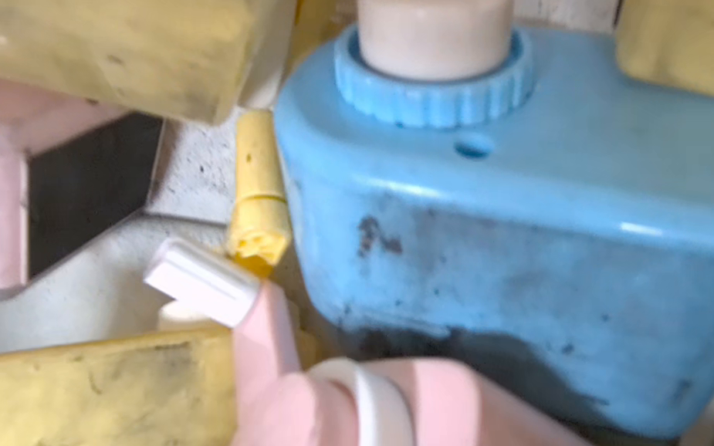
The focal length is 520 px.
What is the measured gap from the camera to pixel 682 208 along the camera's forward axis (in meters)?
0.063

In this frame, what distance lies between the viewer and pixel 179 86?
0.333 ft

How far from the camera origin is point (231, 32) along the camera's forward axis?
8.4cm

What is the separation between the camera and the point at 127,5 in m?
0.081

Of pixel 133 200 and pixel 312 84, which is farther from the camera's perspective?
pixel 133 200

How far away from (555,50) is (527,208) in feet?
0.118

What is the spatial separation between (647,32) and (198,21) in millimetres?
66

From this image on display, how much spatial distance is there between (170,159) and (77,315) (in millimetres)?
56

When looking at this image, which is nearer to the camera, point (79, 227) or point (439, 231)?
point (439, 231)

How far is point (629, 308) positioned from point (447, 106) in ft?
0.127

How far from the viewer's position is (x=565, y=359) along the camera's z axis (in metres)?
0.082

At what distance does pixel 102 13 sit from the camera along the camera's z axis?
8.4 centimetres

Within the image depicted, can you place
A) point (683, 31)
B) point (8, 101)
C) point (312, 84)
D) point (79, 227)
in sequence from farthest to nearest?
1. point (79, 227)
2. point (8, 101)
3. point (312, 84)
4. point (683, 31)

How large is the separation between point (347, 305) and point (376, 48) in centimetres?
4.1

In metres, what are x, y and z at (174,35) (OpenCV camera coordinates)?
(-0.028, -0.027, 0.087)

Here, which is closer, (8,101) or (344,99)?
(344,99)

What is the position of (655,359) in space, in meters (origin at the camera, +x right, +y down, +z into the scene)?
(0.047, 0.020, 0.075)

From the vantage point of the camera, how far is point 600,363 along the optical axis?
0.079 metres

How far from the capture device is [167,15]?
0.082 metres

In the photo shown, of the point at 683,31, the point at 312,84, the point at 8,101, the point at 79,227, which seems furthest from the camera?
the point at 79,227

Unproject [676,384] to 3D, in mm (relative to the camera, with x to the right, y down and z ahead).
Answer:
(52, 24, 77)

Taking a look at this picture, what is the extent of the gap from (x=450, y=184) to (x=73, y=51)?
2.63 inches

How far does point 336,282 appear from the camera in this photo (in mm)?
91
